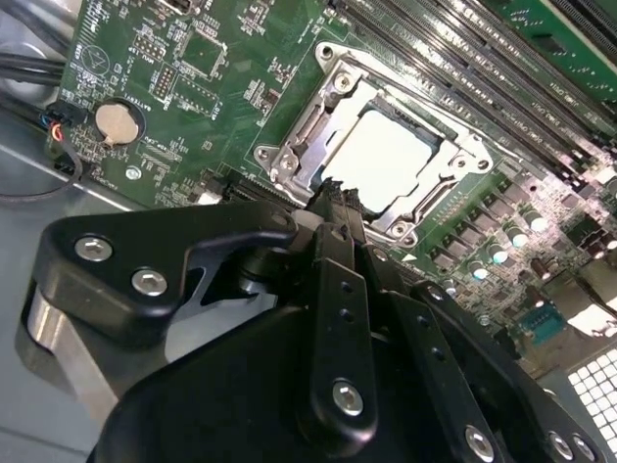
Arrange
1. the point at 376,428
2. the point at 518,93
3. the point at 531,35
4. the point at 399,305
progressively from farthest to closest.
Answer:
the point at 518,93 > the point at 531,35 > the point at 399,305 > the point at 376,428

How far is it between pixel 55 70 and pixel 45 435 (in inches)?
6.33

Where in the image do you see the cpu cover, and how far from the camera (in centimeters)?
[290,144], 18.5 centimeters

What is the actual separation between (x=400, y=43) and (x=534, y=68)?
0.06 meters

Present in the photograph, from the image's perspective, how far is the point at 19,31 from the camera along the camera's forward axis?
0.18m

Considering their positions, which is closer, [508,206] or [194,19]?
[194,19]

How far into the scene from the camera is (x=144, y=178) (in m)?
0.20

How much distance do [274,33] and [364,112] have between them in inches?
2.01

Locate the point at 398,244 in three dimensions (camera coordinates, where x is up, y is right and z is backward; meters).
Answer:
(-0.007, 0.050, -0.219)

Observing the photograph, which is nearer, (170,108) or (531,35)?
(531,35)

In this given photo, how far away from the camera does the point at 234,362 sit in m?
0.07

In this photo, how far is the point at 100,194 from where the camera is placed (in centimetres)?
20.3

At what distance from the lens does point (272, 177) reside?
7.67 inches

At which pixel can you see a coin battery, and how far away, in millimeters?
(119, 119), 180 millimeters

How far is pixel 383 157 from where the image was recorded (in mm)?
184

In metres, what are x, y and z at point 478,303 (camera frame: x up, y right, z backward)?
(-0.046, 0.107, -0.244)

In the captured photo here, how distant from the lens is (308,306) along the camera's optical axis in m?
0.09

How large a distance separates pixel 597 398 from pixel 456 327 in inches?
6.46

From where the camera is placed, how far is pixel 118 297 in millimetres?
65
